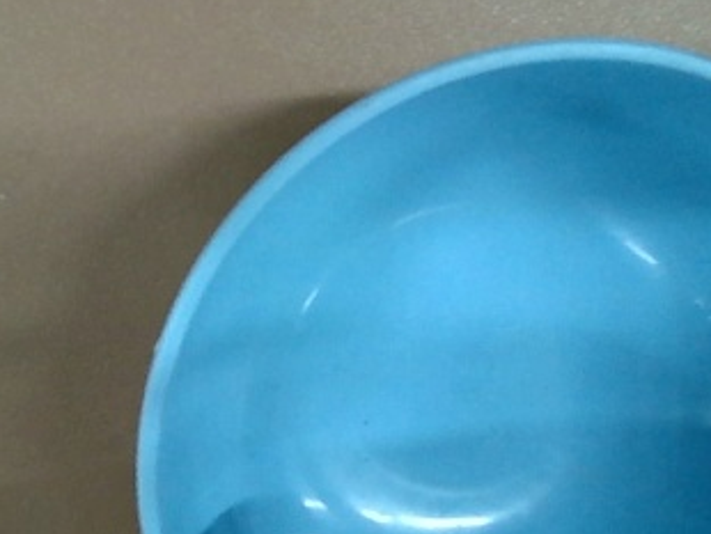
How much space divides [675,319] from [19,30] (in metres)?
0.147

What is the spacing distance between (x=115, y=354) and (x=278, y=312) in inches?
1.50

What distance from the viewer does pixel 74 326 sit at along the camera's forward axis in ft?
0.595

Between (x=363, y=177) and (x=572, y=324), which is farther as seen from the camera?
(x=572, y=324)

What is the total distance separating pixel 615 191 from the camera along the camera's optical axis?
0.590 feet

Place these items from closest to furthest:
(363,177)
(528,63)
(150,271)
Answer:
1. (528,63)
2. (363,177)
3. (150,271)

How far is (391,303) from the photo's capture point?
18.7 cm

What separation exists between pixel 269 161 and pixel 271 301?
0.032 metres

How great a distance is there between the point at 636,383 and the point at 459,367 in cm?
3.8

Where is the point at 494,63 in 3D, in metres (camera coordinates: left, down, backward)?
(-0.021, -0.031, -0.136)

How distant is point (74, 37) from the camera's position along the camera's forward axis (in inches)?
6.75

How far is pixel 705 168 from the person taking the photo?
0.163 metres

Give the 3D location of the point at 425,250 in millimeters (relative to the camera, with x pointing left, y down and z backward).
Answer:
(-14, -3, -186)

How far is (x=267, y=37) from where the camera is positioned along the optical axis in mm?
179

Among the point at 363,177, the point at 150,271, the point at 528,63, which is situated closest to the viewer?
the point at 528,63

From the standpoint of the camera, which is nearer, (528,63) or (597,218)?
(528,63)

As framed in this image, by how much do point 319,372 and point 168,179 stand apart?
5.0 centimetres

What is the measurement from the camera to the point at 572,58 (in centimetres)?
13.7

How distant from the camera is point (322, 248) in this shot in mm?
174

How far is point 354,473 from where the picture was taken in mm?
191

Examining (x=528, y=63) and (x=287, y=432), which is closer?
(x=528, y=63)

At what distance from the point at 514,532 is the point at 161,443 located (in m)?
0.096

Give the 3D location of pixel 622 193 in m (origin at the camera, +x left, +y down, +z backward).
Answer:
(-0.052, -0.014, -0.180)
